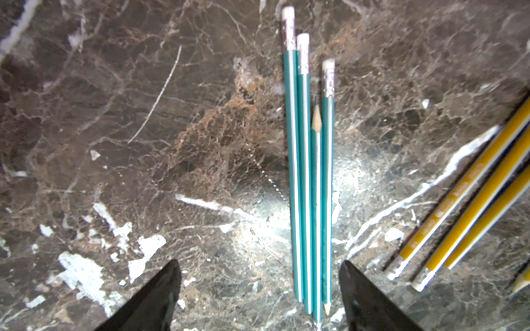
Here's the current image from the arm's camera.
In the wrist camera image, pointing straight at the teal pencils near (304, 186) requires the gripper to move up.
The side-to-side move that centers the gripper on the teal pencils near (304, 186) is 1.2 inches to the right.
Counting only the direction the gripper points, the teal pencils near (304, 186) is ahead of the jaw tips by 1.8 inches.
